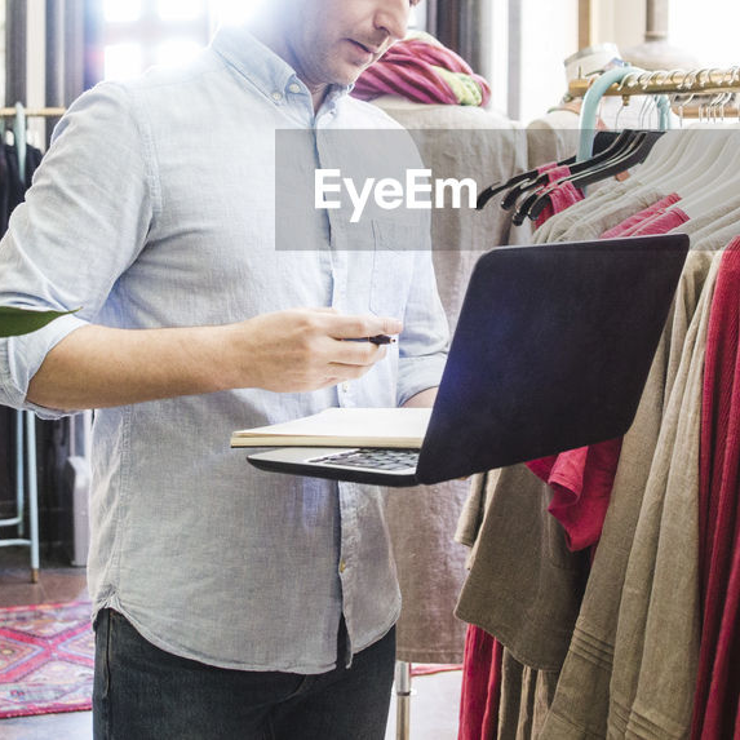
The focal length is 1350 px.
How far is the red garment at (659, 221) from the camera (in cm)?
164.7
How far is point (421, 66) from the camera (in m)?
2.775
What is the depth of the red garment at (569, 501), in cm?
152.1
